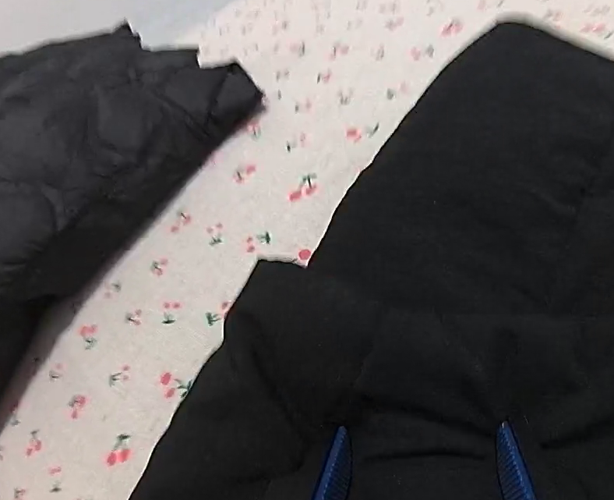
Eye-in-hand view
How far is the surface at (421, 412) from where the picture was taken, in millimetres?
The camera is 117 millimetres from the surface at (421, 412).
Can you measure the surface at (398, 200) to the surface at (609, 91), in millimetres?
Roughly 102 millimetres.
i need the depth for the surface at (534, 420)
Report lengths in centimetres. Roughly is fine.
I'd estimate 10 centimetres.
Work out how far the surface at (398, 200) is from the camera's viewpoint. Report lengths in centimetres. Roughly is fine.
That's 16 centimetres.
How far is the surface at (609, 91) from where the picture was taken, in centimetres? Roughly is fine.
Depth: 16 centimetres.
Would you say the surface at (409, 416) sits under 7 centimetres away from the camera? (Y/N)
N
